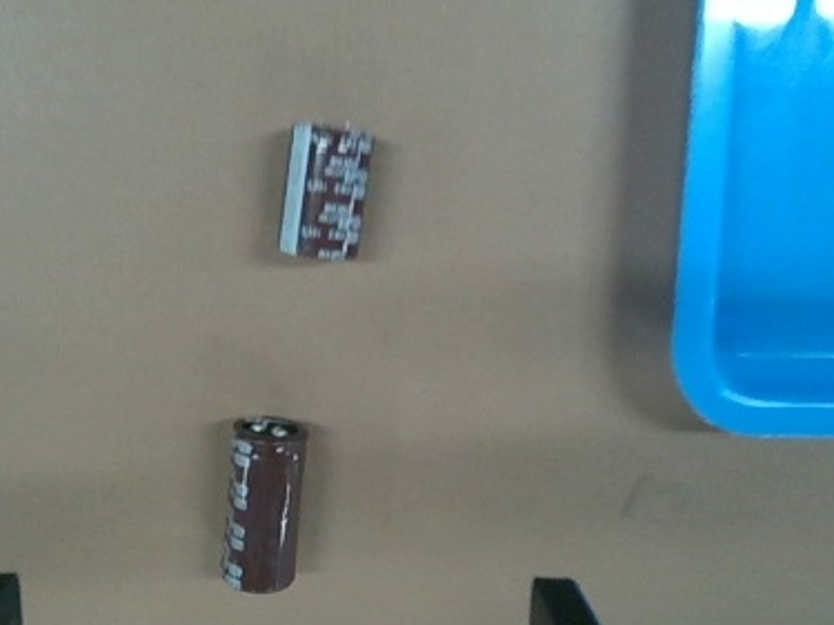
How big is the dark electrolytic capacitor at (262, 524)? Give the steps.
Real span ≈ 6.6 cm
Endpoints: (257, 593), (271, 418)
Span in pixels = √((271 − 257)² + (593 − 418)²) = 176 px
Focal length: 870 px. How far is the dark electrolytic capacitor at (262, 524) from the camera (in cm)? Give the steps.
Distance from the camera = focal length × real span ÷ span in pixels = 870 × 6.6 ÷ 176 = 32.6 cm
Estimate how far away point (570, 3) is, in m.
0.322
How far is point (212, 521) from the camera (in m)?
0.348
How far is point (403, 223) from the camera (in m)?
0.332
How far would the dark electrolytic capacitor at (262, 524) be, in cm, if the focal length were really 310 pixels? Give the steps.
Distance from the camera = focal length × real span ÷ span in pixels = 310 × 6.6 ÷ 176 = 11.6 cm
